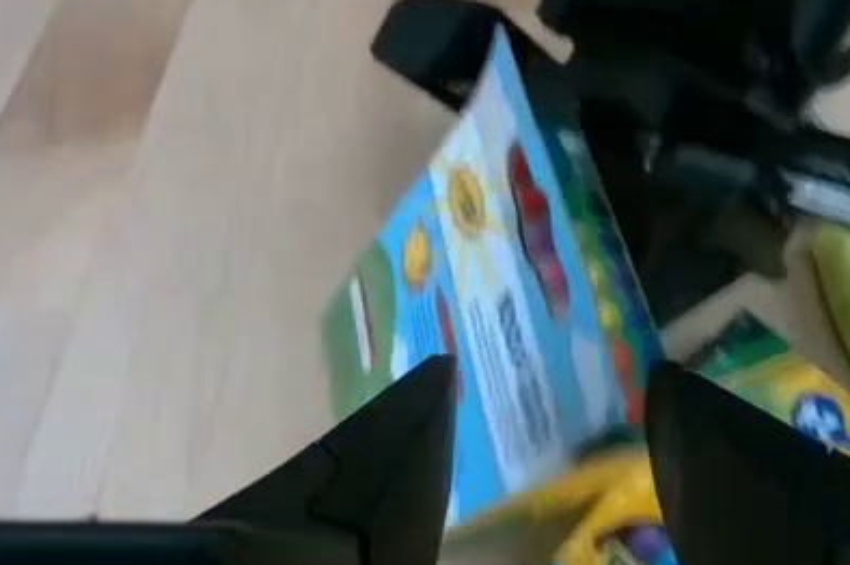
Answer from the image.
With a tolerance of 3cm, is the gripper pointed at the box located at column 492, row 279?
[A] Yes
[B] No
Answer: A
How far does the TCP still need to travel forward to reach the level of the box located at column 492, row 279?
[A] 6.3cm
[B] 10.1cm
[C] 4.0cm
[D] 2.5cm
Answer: D
